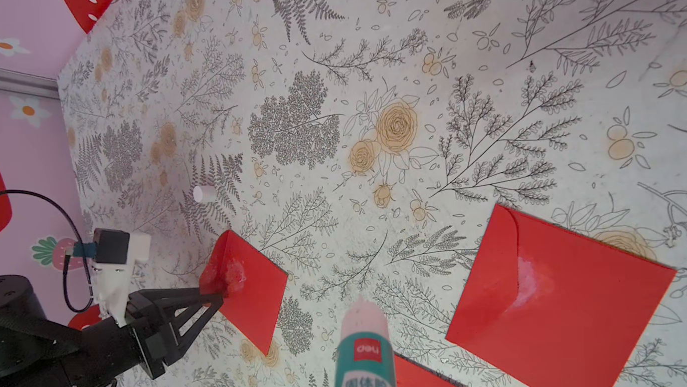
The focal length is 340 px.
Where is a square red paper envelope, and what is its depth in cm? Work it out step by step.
Position in the image: (560, 299)
Opposite edges: (511, 375), (586, 237)
Span in pixels = sqrt((586 - 511)^2 + (375 - 237)^2) = 157 px
Physical span: about 11.0 cm
Depth = focal length * physical span / span in pixels = 340 * 11.0 / 157 = 23.8 cm
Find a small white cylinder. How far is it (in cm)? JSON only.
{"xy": [205, 193], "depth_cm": 42.6}
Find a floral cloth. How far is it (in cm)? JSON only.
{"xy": [616, 89], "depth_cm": 20.7}
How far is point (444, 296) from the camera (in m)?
0.283
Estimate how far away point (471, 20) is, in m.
0.249
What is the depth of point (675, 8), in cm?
18.9
